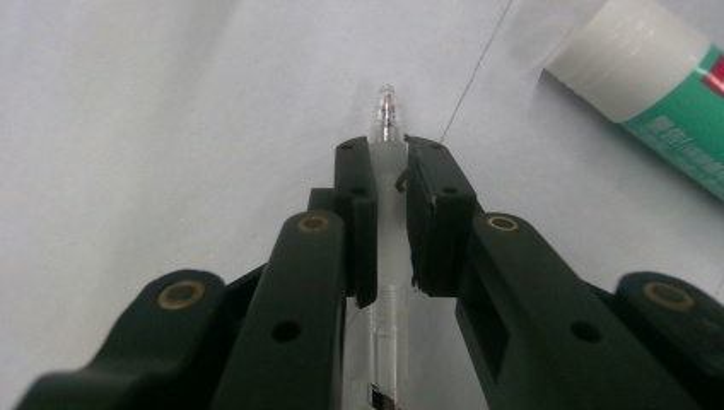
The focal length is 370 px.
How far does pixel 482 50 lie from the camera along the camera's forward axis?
113 millimetres

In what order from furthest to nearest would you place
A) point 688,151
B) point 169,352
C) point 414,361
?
point 414,361 → point 688,151 → point 169,352

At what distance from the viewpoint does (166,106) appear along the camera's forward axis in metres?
0.120

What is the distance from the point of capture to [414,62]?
0.375 ft

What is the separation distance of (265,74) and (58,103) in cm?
7.1

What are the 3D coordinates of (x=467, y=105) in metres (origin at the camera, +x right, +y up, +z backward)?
(0.032, 0.031, -0.113)

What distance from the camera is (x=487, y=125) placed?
0.370 feet

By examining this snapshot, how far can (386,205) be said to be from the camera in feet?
0.334

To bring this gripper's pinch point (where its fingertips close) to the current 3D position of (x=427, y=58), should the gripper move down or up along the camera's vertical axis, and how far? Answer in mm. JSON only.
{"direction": "up", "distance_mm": 40}

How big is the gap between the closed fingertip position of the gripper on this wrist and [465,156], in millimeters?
29

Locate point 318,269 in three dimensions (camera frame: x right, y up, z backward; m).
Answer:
(-0.008, -0.011, -0.067)

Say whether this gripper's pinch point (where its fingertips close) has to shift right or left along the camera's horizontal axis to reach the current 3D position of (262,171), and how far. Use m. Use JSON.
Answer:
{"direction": "left", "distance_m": 0.036}

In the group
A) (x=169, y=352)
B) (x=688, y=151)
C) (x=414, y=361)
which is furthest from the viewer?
(x=414, y=361)

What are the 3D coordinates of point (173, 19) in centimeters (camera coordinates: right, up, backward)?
(-6.2, 6.1, -12.0)

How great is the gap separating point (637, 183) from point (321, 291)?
10.3 cm

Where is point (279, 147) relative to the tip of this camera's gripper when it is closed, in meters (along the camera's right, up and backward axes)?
(-0.031, 0.014, -0.010)

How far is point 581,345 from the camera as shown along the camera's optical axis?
5.2 cm

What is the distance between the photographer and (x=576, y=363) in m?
0.049

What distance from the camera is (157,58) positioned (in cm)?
12.1

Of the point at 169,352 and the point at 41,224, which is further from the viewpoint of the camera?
the point at 41,224

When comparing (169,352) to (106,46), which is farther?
(106,46)

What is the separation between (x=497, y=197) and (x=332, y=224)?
0.192ft

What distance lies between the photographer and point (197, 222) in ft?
0.393

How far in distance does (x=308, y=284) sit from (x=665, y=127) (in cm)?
9.5

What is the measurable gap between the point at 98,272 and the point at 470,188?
0.398 feet
